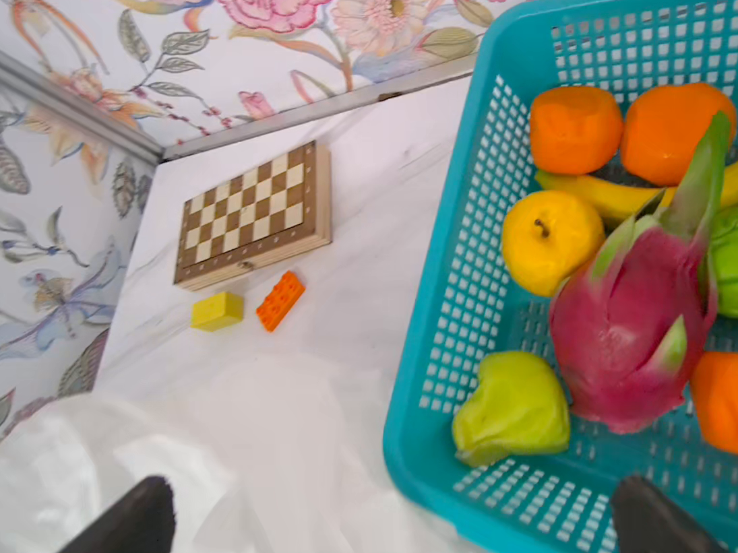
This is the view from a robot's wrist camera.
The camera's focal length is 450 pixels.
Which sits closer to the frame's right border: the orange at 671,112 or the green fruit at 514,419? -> The orange.
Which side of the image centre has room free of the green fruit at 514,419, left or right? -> Left.
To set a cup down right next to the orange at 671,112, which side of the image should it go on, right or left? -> Right.
